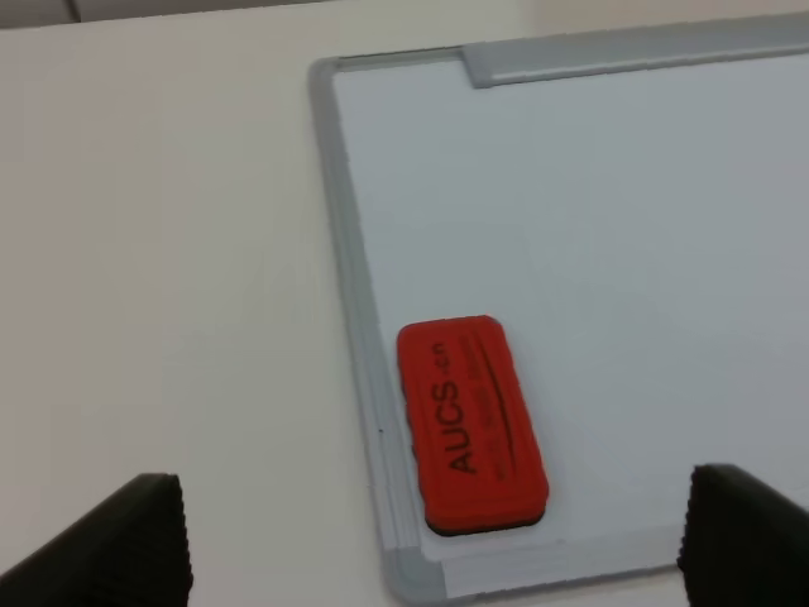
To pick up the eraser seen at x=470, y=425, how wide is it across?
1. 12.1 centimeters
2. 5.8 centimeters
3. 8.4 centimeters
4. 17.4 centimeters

2.

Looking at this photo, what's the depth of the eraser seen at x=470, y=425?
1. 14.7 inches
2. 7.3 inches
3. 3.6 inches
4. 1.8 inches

1.

